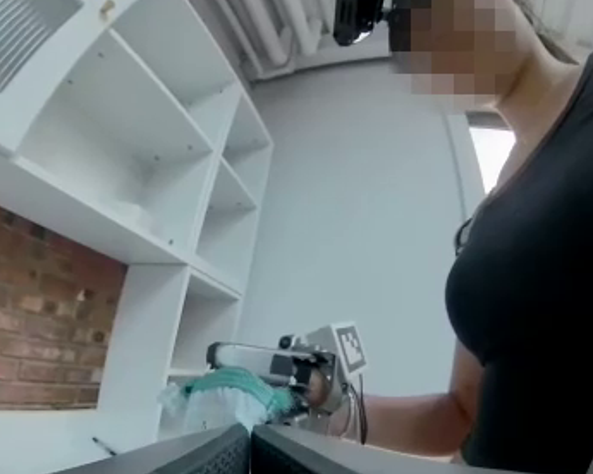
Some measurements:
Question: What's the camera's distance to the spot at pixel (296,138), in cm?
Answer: 131.5 cm

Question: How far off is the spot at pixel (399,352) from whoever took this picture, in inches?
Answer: 30.0 in

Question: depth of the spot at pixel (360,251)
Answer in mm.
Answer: 955 mm

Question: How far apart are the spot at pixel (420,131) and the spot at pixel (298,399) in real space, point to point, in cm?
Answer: 126.1 cm

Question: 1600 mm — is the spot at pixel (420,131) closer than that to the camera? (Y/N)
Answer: Y

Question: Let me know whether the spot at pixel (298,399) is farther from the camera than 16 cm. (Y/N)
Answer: Y

